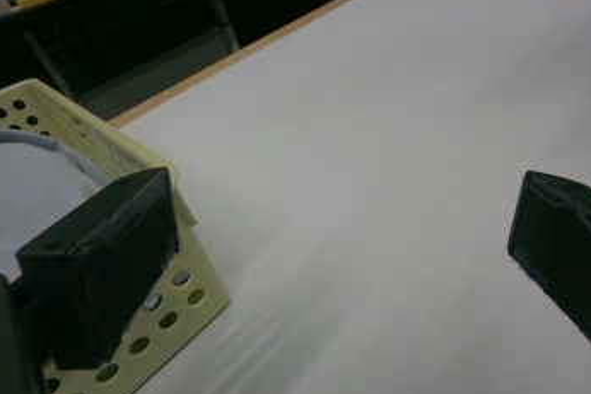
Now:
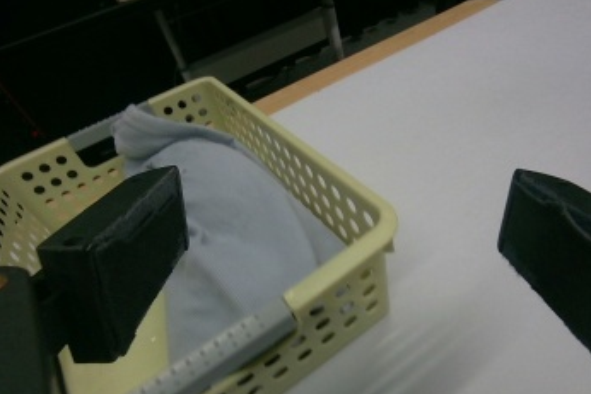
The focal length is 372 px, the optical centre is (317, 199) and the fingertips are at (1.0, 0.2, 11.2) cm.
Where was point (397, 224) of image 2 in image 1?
[177, 182]
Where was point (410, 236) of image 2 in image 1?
[263, 216]
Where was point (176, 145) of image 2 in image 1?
out of view
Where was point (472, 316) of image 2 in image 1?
[320, 288]
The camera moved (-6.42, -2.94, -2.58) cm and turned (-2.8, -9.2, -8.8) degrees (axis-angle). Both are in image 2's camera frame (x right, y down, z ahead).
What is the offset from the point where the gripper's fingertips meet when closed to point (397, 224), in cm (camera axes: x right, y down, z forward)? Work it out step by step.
In image 1: (177, 182)
Lens distortion: small
Without the rotation = (177, 182) rotated by (2.8, 9.2, 8.8) degrees = (247, 149)
Disparity in x = 247 − 397 = -150 px
Pixels from centre = 247 − 317 = -70 px
Depth = (focal length × move right − pixels from centre × move ahead) / disparity = (372 × (-6.42) − (-70) × (-2.58)) / (-150) = (-2388.24 − 180.6) / (-150) = -2568.84 / (-150) = 17.1 cm
Right of the camera = (x − centre x) × depth / focal length = (397 − 317) × 17.1 / 372 = 3.7 cm
Down from the camera = (y − centre y) × depth / focal length = (224 − 199) × 17.1 / 372 = 1.1 cm
Offset = (right, down, depth) − fingertips = (3.7, 1.1, 17.1) − (1.0, 0.2, 11.2) = (2.7, 0.9, 5.9) cm
Would closing now pinch that exact spot? no
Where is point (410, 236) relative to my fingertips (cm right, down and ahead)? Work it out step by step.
In image 1: (263, 216)
Lens distortion: small
Without the rotation = (263, 216) rotated by (2.8, 9.2, 8.8) degrees = (322, 194)
Disparity in x = 322 − 410 = -88 px
Pixels from centre = 322 − 317 = 5 px
Depth = (focal length × move right − pixels from centre × move ahead) / disparity = (372 × (-6.42) − 5 × (-2.58)) / (-88) = (-2388.24 − (-12.9)) / (-88) = -2375.34 / (-88) = 27.0 cm
Right of the camera = (x − centre x) × depth / focal length = (410 − 317) × 27.0 / 372 = 6.8 cm
Down from the camera = (y − centre y) × depth / focal length = (236 − 199) × 27.0 / 372 = 2.7 cm
Offset = (right, down, depth) − fingertips = (6.8, 2.7, 27.0) − (1.0, 0.2, 11.2) = (5.8, 2.5, 15.8) cm
Would closing now pinch that exact spot? no
